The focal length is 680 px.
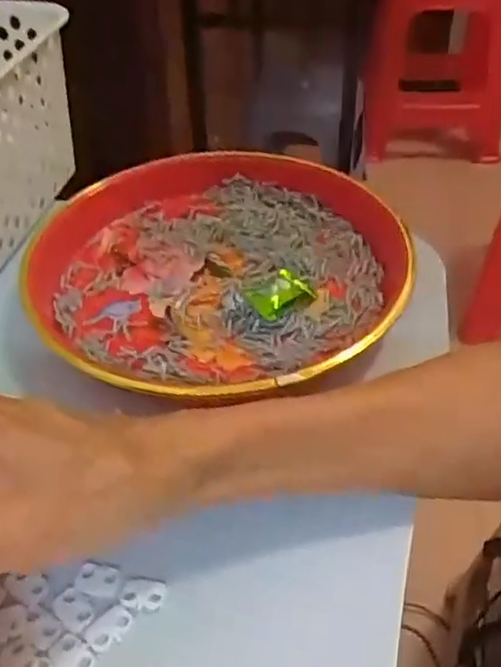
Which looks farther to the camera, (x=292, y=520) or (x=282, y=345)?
(x=282, y=345)

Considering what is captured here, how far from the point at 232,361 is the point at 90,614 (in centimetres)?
14.7

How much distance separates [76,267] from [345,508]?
9.26 inches

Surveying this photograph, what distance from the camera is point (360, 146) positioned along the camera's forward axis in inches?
85.10

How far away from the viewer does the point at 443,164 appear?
7.562ft

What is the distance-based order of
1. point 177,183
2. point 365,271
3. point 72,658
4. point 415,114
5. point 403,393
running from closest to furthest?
1. point 72,658
2. point 403,393
3. point 365,271
4. point 177,183
5. point 415,114

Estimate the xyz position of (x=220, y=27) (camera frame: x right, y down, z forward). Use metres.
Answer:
(-0.079, -0.796, 1.788)

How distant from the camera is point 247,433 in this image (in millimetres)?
257

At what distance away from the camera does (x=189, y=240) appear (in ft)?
1.46

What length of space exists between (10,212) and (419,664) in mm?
884

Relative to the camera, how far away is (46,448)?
0.23 meters

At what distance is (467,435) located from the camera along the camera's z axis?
0.927 ft

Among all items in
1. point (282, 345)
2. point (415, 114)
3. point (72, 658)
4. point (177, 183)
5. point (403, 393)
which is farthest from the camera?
point (415, 114)

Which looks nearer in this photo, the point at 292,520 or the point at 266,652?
the point at 266,652

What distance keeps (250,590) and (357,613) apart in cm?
4.5

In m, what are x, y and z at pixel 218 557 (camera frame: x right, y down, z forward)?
(-0.013, 0.094, 0.284)

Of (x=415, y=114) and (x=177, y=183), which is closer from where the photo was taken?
(x=177, y=183)

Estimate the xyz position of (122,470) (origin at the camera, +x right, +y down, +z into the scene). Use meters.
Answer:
(-0.043, 0.046, 0.228)

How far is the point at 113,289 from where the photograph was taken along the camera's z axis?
0.41m

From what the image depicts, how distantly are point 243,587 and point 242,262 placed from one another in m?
0.21

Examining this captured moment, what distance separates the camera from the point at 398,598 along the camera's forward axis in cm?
27.8

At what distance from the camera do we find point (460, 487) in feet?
0.94

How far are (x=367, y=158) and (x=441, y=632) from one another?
159.7 cm
